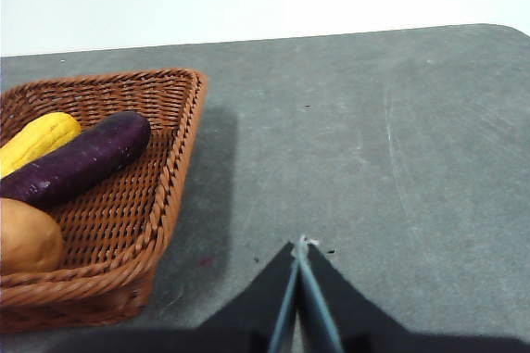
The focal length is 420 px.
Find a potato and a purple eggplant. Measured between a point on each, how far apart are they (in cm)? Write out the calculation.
Potato: at (31, 241), depth ≈ 24.3 cm
Purple eggplant: at (104, 148), depth ≈ 33.7 cm
Difference in the image plane ≈ 5.9 cm
Depth difference = 33.7 − 24.3 = 9.4 cm
Straight-line distance = √(difference in the image plane² + depth difference²) = √(5.9² + 9.4²) = 11.1 cm
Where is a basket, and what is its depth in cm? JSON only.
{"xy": [118, 226], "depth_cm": 31.2}
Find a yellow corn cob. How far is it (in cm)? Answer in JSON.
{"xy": [46, 133], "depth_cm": 35.3}
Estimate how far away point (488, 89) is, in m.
0.515
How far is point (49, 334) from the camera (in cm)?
25.0
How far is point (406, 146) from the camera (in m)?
0.413
